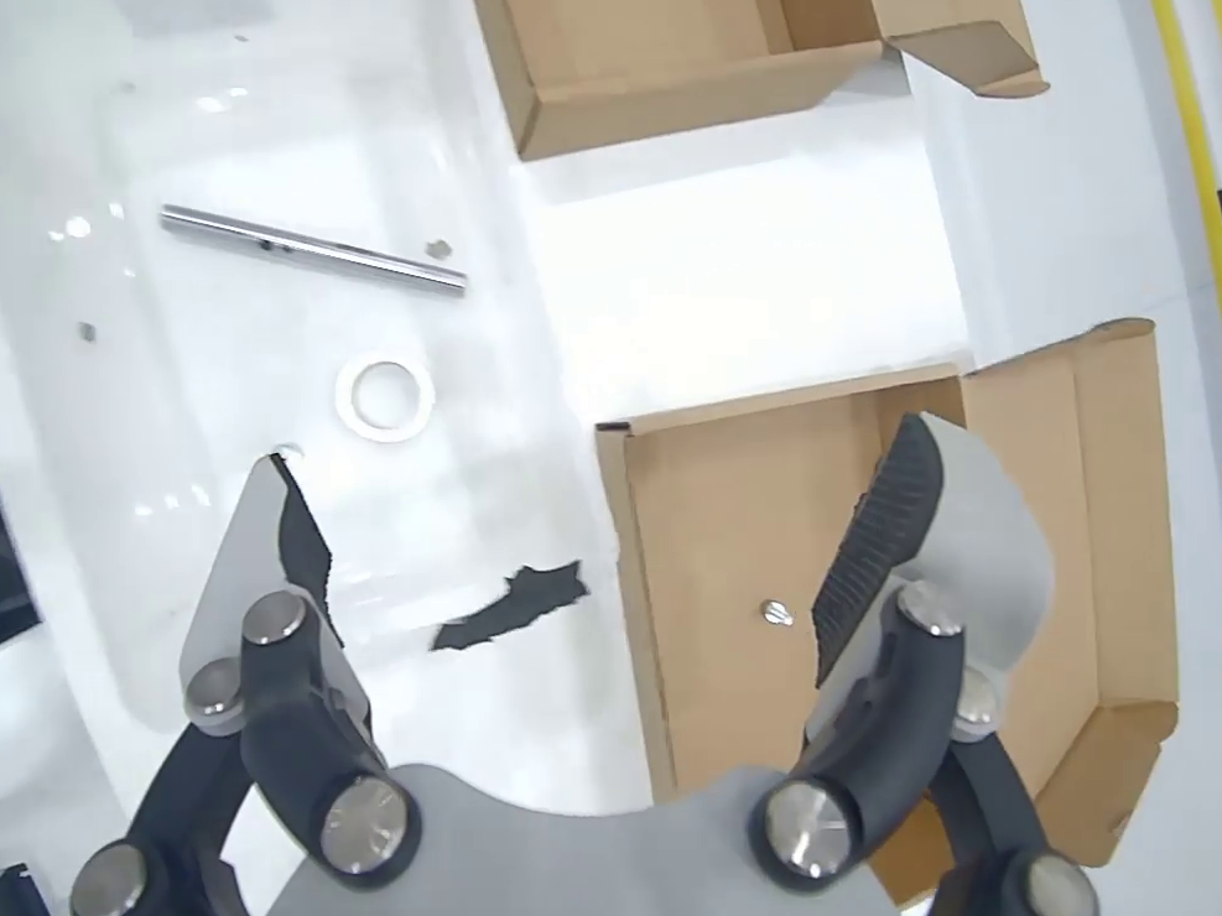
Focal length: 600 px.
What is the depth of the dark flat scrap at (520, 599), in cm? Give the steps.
True size ≈ 6.8 cm
Endpoints: (430, 646), (580, 569)
Apparent size = sqrt((580 - 430)^2 + (646 - 569)^2) = 169 px
Depth = focal length * true size / apparent size = 600 * 6.8 / 169 = 24.1 cm
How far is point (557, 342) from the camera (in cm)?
35.6
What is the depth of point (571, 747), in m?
0.36
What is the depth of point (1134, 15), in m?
1.26
